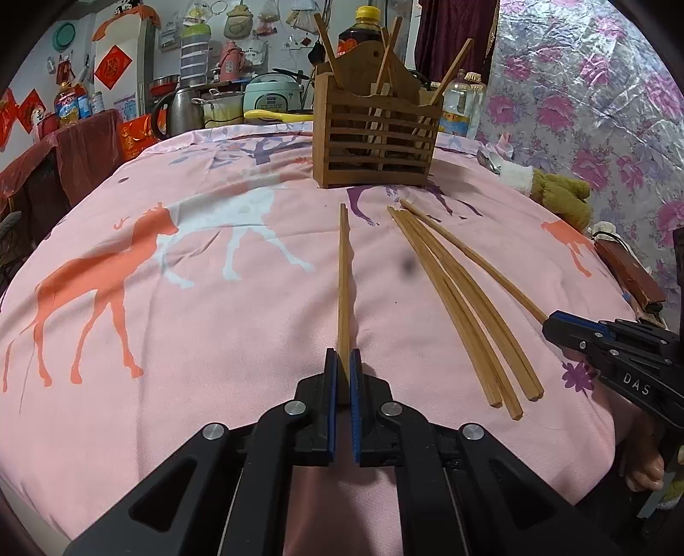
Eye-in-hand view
### I want the depth gap: how far behind the point at (442,350) is the slatted wooden utensil holder at (376,133) (m)?
0.118

### Which sits in front relative to the camera, the point at (220,374) or the point at (381,251)?
point at (220,374)

### Tell me by how much the point at (478,129) is farther from the camera than the point at (302,183). Give it in m.
0.402

### depth check: the point at (303,104) beyond the point at (478,225)? Yes or no?
Yes.

### Work out how far the slatted wooden utensil holder at (376,133) is from the point at (302,183). Give it in m.
0.104

### Could you work out the distance between the point at (478,225) and the point at (220,374) (m)?
0.275

